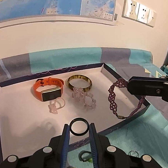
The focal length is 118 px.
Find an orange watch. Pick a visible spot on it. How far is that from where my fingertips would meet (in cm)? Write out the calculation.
Where the fingertips would meet: at (78, 127), depth ≈ 13.1 cm
Orange watch: at (48, 91), depth ≈ 22.5 cm
Ahead = object depth − fingertip depth = 22.5 − 13.1 = 9.4 cm
Right of the fingertips ≈ -5.8 cm
Down from the fingertips ≈ -4.6 cm
Distance = √(ahead² + right² + down²) = √(9.4² + (-5.8)² + (-4.6)²) = 12.0 cm
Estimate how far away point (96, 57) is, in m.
0.408
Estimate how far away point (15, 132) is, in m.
0.175
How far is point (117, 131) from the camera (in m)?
0.205
